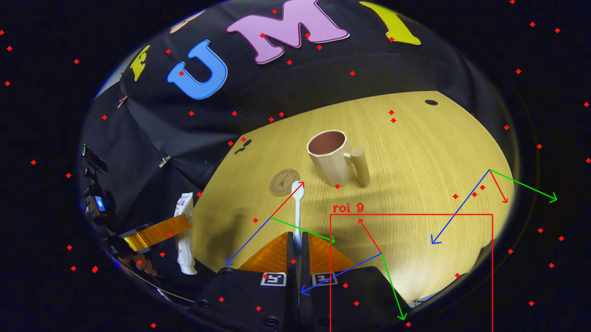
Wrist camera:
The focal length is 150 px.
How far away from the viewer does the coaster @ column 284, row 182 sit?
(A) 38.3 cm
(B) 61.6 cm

A

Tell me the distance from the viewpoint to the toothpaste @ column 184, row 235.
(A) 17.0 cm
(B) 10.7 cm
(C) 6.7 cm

A

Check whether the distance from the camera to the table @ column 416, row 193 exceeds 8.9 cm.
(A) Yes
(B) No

A

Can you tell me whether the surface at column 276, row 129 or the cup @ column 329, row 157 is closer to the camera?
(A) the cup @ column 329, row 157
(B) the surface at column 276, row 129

A

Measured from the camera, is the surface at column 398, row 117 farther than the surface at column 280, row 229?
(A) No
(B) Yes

B

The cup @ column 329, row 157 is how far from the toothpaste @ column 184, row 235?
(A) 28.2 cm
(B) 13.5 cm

A

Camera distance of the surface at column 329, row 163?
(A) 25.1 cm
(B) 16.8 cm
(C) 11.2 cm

A

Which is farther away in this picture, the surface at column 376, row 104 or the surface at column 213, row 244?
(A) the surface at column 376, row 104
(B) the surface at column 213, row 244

A

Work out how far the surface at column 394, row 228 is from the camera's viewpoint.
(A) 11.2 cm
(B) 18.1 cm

B

